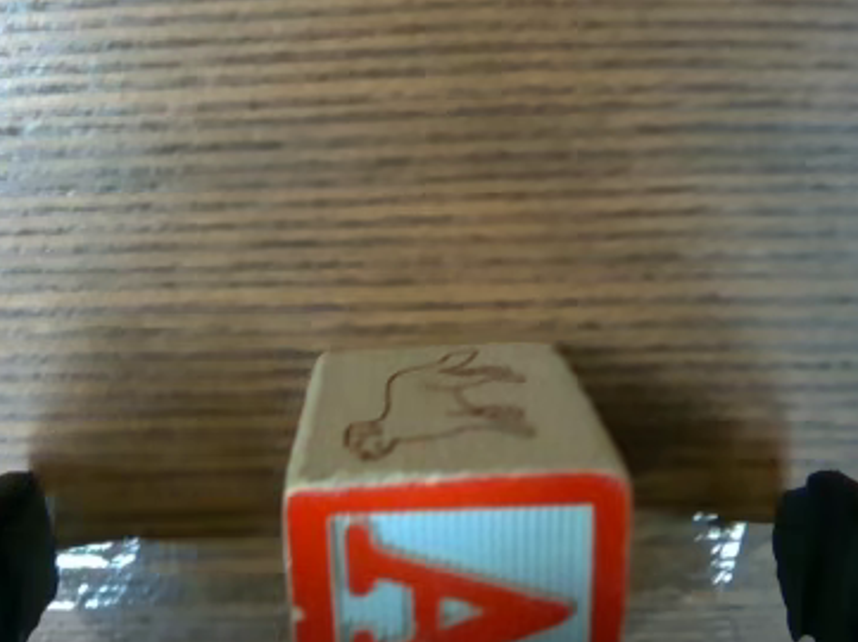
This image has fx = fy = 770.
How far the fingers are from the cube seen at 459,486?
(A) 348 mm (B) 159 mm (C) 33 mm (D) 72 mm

C

